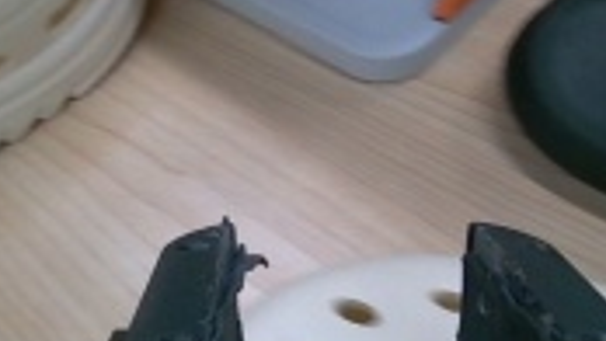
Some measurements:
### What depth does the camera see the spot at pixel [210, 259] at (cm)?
About 9.3cm from the camera.

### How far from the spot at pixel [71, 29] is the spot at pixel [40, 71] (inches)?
Best guess: 0.8in.

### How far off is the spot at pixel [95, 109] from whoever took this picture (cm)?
The camera is 29.9cm from the spot at pixel [95, 109].

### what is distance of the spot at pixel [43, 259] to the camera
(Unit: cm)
Around 25.9cm.

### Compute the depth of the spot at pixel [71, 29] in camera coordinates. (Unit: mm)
290mm.

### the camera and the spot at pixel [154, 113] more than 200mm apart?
Yep

